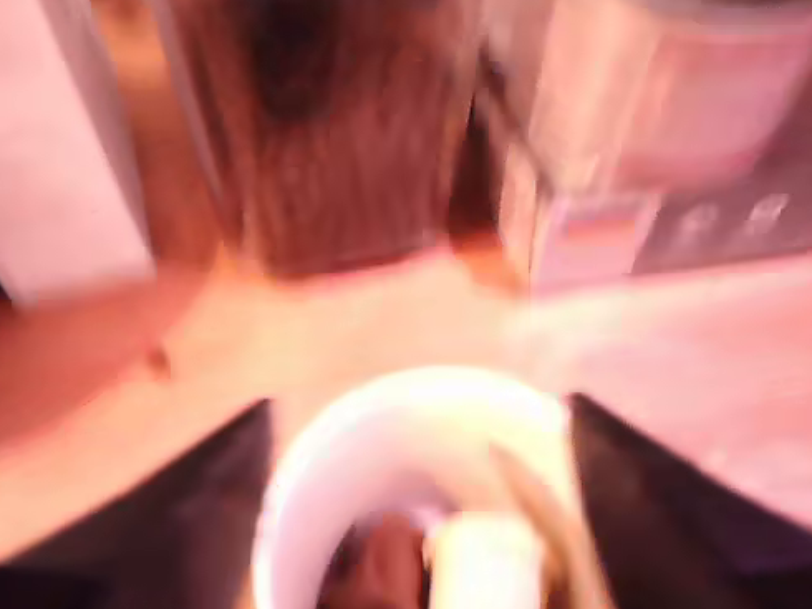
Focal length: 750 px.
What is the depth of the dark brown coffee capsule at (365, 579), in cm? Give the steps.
Actual size ≈ 2.5 cm
Endpoints: (325, 579), (423, 579)
Size in the image = 423 - 325 = 98 px
Depth = focal length * actual size / size in the image = 750 * 2.5 / 98 = 19.1 cm
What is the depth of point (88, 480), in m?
0.243
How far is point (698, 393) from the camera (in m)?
0.262
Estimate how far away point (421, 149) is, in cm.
25.0
